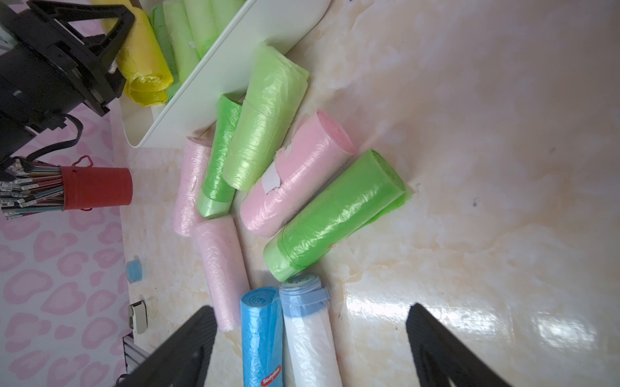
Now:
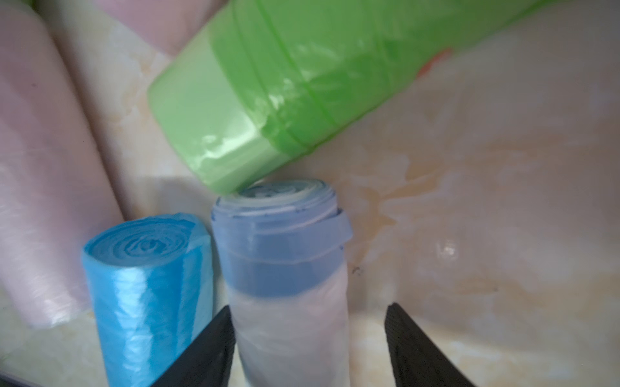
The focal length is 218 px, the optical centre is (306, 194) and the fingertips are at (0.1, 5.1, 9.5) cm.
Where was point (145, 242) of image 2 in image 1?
[258, 298]
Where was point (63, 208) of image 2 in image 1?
[234, 284]
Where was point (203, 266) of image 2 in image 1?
[278, 309]
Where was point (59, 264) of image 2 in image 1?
[232, 305]
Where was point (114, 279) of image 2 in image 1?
[249, 311]
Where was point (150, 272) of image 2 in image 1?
[260, 309]
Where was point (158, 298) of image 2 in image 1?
[262, 321]
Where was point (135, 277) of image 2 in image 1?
[256, 311]
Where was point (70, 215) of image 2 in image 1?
[236, 286]
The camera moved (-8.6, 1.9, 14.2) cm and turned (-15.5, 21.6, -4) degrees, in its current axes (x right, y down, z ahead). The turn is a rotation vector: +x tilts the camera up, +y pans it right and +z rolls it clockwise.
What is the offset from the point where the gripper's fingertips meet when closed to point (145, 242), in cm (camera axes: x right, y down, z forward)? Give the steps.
In image 1: (258, 298)
Lens distortion: small
Without the rotation = (258, 298) rotated by (15.5, -21.6, 4) degrees = (162, 236)
Parallax in x = 162 - 145 = 17 px
Pixels from centre = 162 - 306 = -144 px
Depth = (focal length * move right - pixels from centre * move ahead) / parallax = (218 * (-8.6) - (-144) * 14.2) / 17 = (-1874.8 - (-2044.8)) / 17 = 170 / 17 = 10.0 cm
Right of the camera = (x - centre x) * depth / focal length = (145 - 306) * 10.0 / 218 = -7.4 cm
Down from the camera = (y - centre y) * depth / focal length = (242 - 194) * 10.0 / 218 = 2.2 cm
From the fingertips = (right, down, depth) - fingertips = (-7.4, 2.2, 10.0) - (0.1, 5.1, 9.5) = (-7.5, -2.9, 0.5) cm
If I closed now, would that point be between the fingertips? no
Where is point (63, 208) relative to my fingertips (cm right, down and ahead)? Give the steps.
In image 1: (234, 284)
Lens distortion: small
Without the rotation = (234, 284) rotated by (15.5, -21.6, 4) degrees = (129, 223)
Parallax in x = 129 - 63 = 66 px
Pixels from centre = 129 - 306 = -177 px
Depth = (focal length * move right - pixels from centre * move ahead) / parallax = (218 * (-8.6) - (-177) * 14.2) / 66 = (-1874.8 - (-2513.4)) / 66 = 638.6 / 66 = 9.7 cm
Right of the camera = (x - centre x) * depth / focal length = (63 - 306) * 9.7 / 218 = -10.8 cm
Down from the camera = (y - centre y) * depth / focal length = (208 - 194) * 9.7 / 218 = 0.6 cm
From the fingertips = (right, down, depth) - fingertips = (-10.8, 0.6, 9.7) - (0.1, 5.1, 9.5) = (-10.9, -4.5, 0.2) cm
If I closed now, would that point be between the fingertips? no
